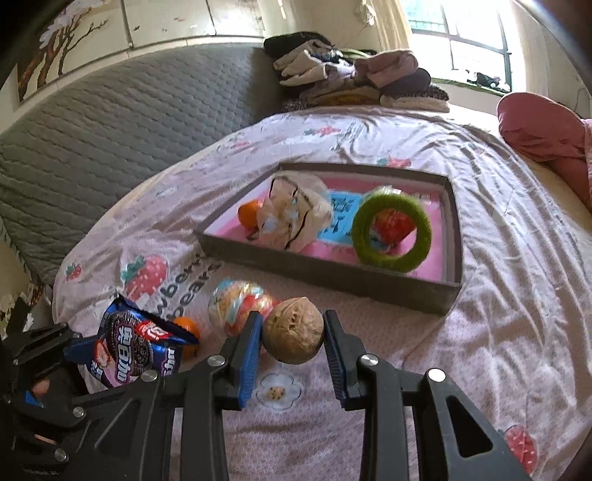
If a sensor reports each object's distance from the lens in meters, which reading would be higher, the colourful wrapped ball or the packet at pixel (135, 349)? the colourful wrapped ball
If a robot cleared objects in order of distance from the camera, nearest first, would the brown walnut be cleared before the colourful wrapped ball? yes
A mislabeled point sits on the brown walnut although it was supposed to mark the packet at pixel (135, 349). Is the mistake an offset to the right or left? right
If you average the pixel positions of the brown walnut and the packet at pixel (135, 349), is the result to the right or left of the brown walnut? left
